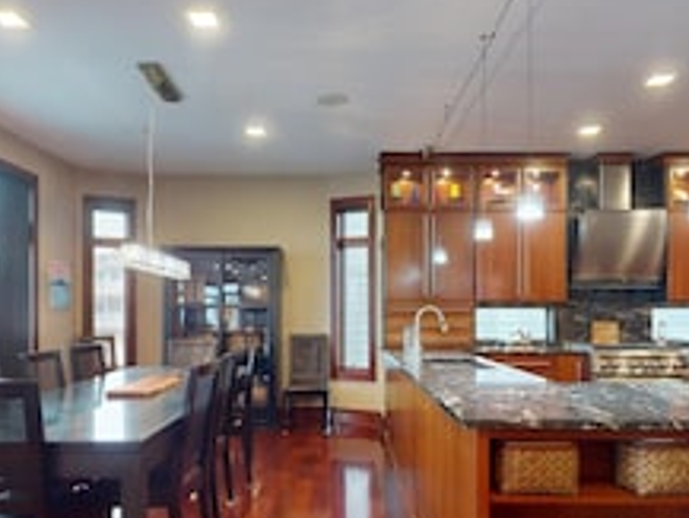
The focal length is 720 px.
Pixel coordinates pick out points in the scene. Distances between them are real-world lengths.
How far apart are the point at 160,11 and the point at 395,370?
2.61 meters

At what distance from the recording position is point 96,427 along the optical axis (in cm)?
291

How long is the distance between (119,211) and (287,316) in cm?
203

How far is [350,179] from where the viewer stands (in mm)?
7517

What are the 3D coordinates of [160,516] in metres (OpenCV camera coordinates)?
(-1.08, 1.56, 4.32)

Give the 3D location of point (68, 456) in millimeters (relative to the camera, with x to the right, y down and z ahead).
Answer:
(-983, 718, 2633)

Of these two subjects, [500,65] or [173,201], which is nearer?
[500,65]

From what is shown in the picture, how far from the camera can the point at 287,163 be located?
7.07 metres

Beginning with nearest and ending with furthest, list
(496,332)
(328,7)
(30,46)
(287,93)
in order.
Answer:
(328,7) → (30,46) → (287,93) → (496,332)

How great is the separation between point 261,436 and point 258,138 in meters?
2.84

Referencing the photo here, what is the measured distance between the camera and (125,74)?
4.55 meters

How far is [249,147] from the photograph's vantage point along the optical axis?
21.1ft

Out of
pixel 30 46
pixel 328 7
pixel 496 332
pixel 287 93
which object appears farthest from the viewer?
pixel 496 332

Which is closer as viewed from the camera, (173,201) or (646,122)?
(646,122)

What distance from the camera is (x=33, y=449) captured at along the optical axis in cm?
256

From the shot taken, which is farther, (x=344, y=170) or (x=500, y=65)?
(x=344, y=170)

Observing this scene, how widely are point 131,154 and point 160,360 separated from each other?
2112 mm

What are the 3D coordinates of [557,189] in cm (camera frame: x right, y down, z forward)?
(198, -63, 653)

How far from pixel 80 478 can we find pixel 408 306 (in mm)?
4175

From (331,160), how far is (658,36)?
3.59 meters

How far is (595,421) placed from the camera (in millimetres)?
2208

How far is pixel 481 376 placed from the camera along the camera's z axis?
366 centimetres

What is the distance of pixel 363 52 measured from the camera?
161 inches
